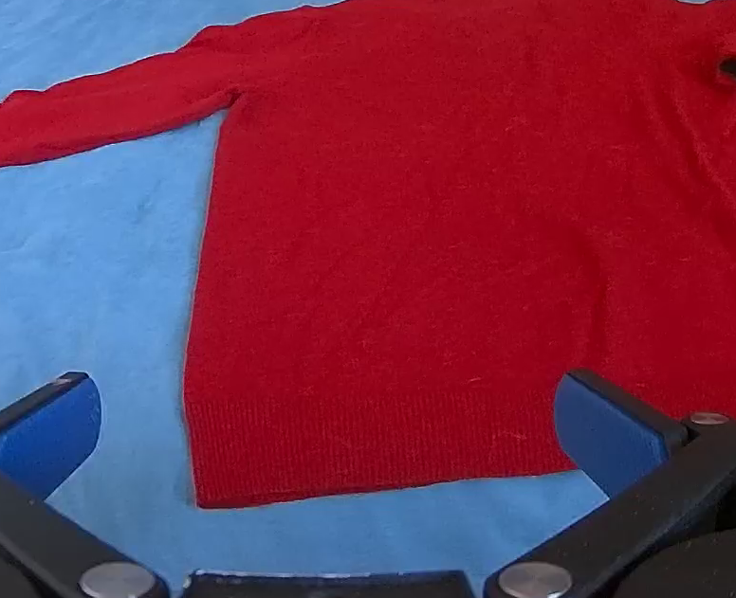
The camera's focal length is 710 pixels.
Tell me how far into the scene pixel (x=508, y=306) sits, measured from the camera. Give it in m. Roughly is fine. Measured from the camera, pixel (x=508, y=306) is 0.42 m away.
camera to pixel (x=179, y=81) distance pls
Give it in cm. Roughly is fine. Pixel (x=179, y=81) appears at a camera distance of 60 cm.
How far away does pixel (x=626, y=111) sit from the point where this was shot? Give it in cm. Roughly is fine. The camera sees pixel (x=626, y=111) at a depth of 53 cm.
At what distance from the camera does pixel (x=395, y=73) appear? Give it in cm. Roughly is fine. Pixel (x=395, y=73) lies at roughly 59 cm from the camera.
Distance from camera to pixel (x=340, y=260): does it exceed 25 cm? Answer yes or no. Yes.
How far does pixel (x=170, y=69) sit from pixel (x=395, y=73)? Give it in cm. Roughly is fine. As the crow flies, pixel (x=395, y=73) to pixel (x=170, y=69) is 21 cm.
